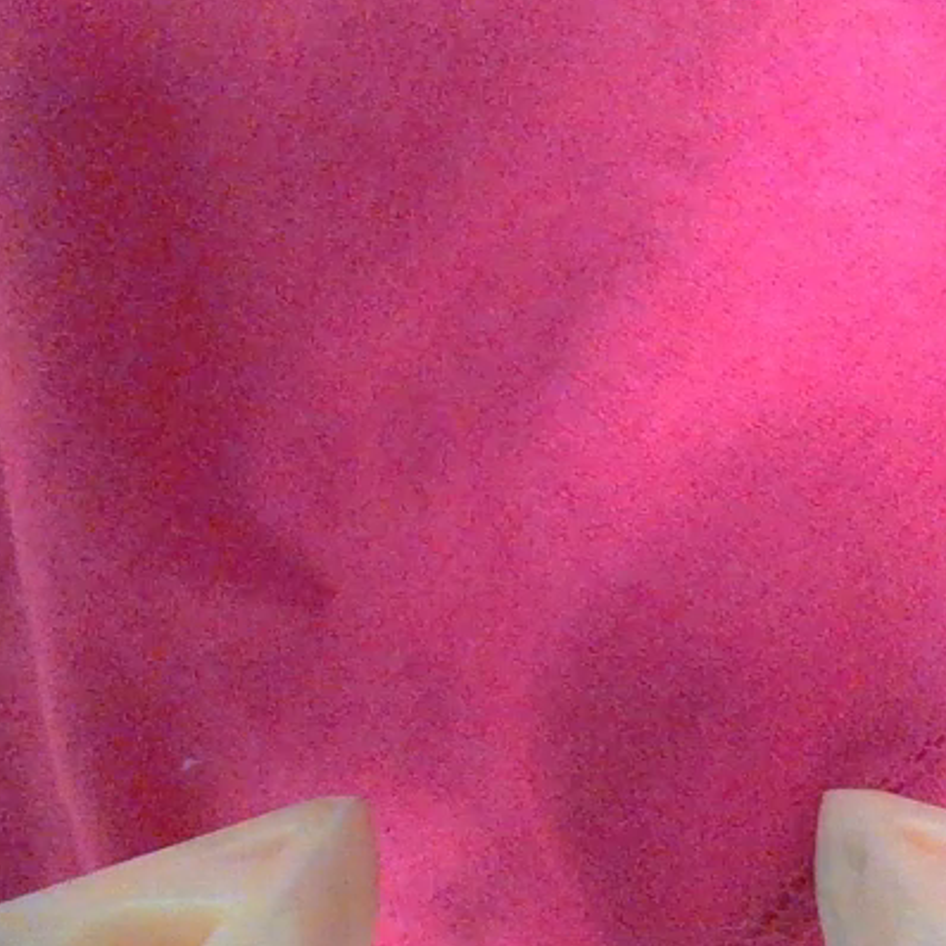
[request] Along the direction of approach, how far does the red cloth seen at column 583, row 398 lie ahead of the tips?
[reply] Approximately 0.035 m.
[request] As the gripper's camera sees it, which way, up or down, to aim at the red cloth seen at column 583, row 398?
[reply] Up.
